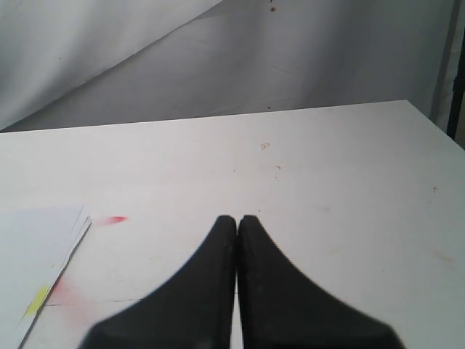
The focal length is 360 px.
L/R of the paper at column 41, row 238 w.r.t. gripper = left
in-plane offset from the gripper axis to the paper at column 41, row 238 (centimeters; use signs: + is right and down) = [-21.9, 15.7]
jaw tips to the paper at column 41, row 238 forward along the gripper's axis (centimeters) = 26.1
